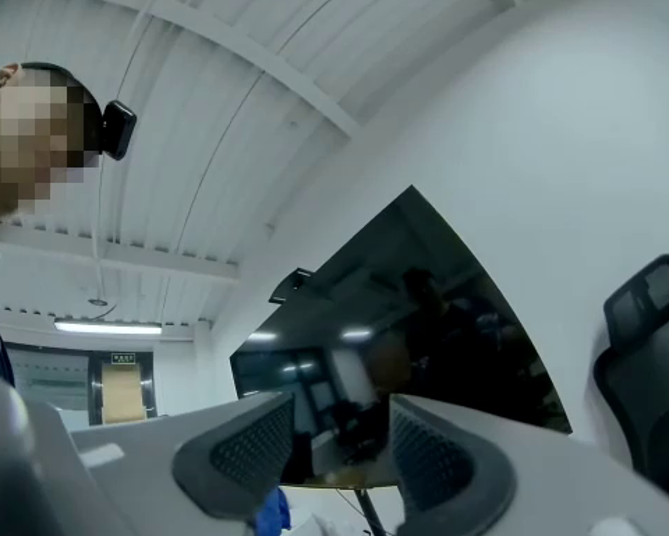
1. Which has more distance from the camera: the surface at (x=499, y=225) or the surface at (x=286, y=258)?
the surface at (x=286, y=258)
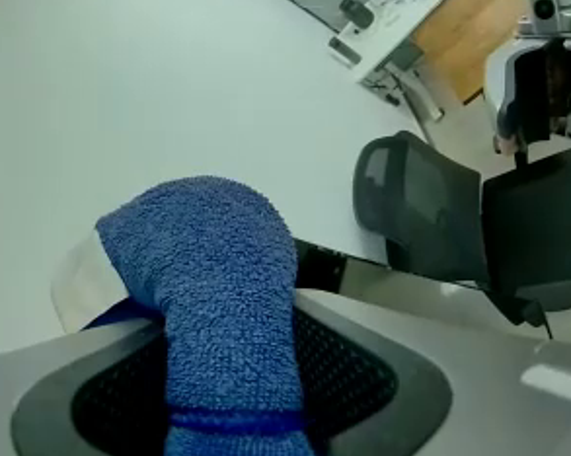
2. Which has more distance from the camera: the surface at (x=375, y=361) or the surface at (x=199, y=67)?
the surface at (x=199, y=67)
